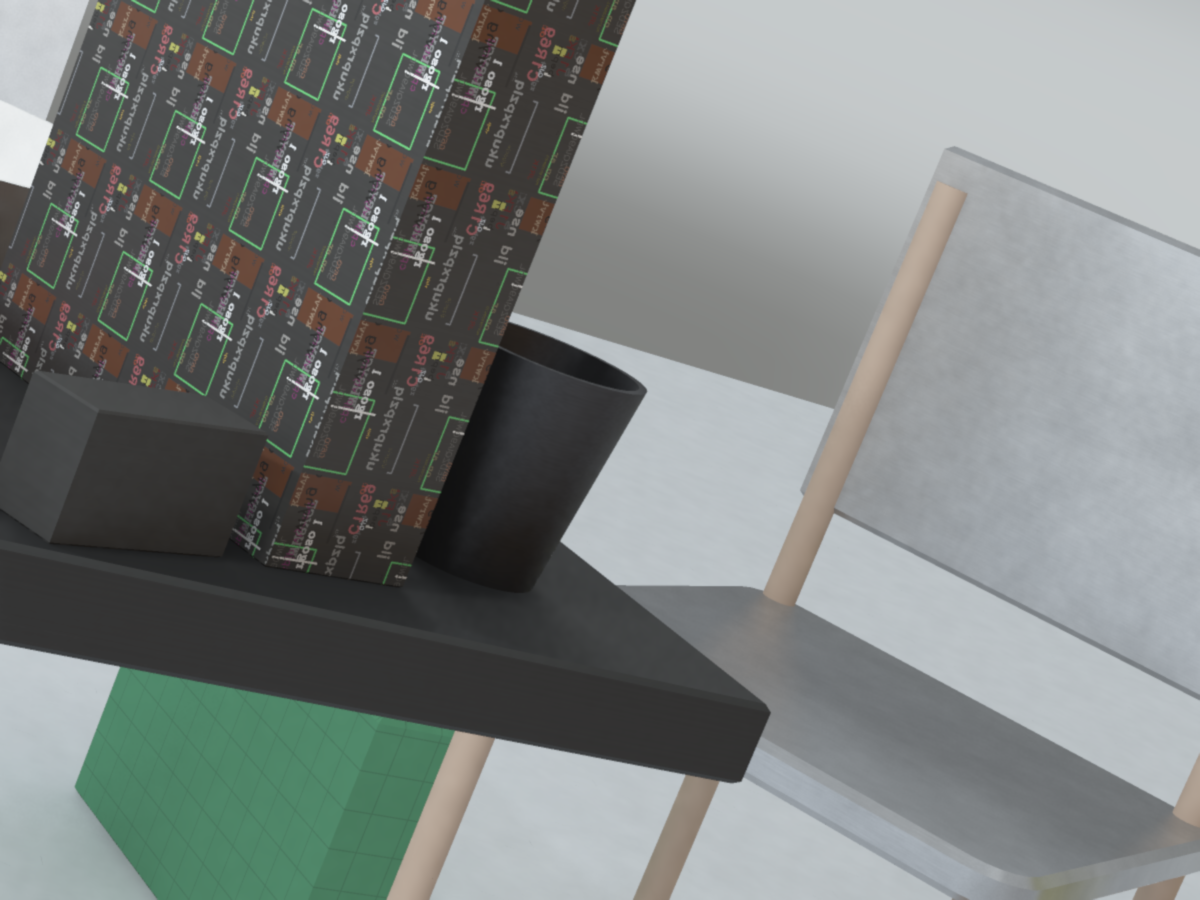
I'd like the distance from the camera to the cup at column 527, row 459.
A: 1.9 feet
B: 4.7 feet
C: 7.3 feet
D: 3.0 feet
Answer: D
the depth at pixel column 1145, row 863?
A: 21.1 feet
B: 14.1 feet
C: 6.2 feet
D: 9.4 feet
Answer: C
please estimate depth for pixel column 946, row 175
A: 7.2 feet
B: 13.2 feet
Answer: A
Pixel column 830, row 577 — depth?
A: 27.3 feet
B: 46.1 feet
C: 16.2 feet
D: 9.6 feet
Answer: C
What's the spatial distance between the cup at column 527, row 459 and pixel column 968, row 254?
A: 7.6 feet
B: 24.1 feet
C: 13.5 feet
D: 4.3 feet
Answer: D
